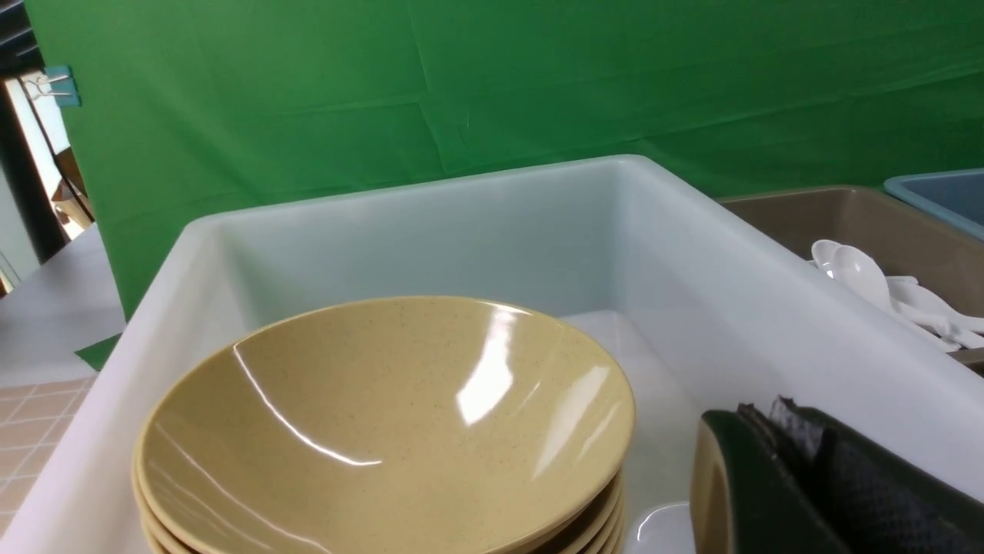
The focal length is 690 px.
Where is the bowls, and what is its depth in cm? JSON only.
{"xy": [383, 415], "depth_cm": 41.2}
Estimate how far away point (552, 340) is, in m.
0.395
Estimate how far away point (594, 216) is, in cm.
64.1
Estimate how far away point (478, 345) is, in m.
0.421
